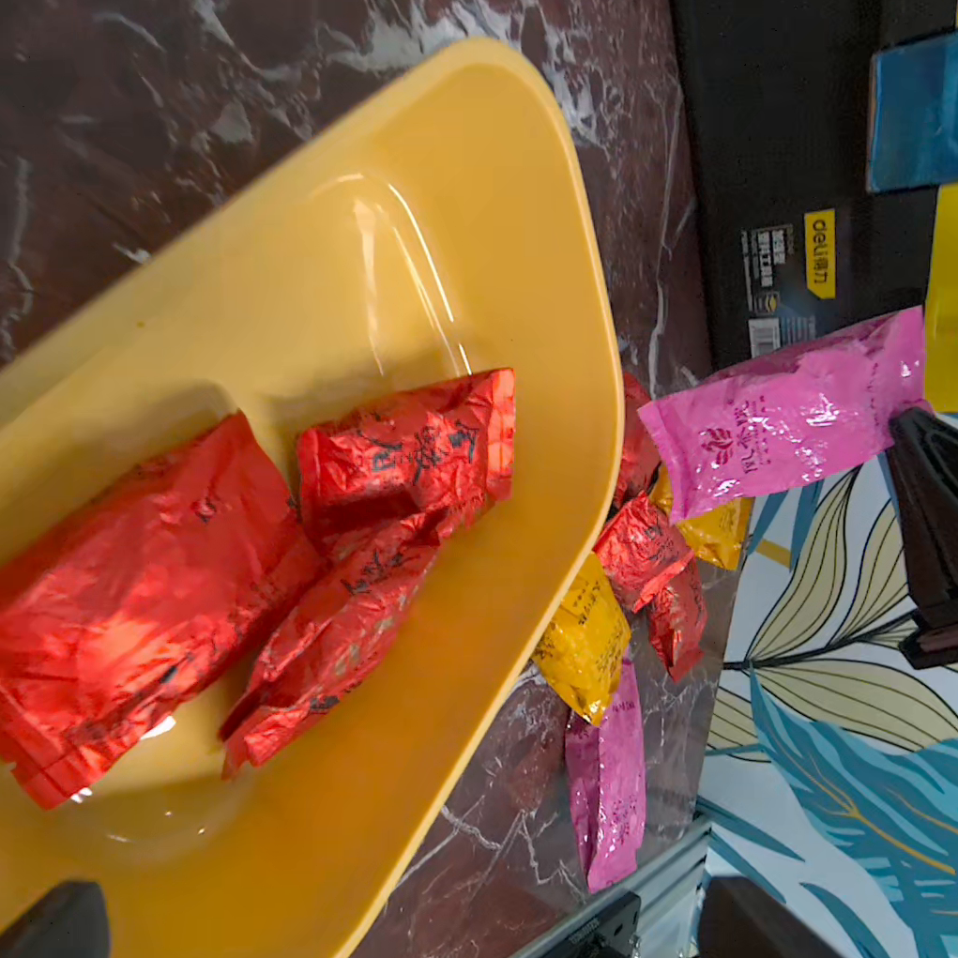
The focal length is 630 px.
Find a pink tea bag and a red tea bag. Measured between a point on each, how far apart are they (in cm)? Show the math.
Pink tea bag: at (788, 418), depth: about 27.4 cm
Red tea bag: at (144, 594), depth: about 15.8 cm
Difference across the image: about 24.1 cm
Depth difference = 27.4 - 15.8 = 11.6 cm
Total distance = sqrt(difference across the image^2 + depth difference^2) = sqrt(24.1^2 + 11.6^2) = 26.7 cm
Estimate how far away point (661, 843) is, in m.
0.59
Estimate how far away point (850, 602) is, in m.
0.63
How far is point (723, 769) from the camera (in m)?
0.70
